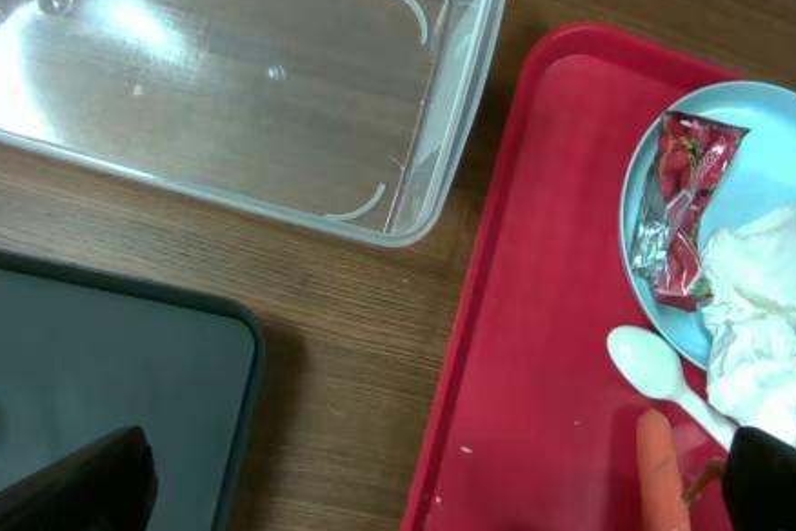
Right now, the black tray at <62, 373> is 11 inches from the gripper tips.
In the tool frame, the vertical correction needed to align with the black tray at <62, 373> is 4 inches down.
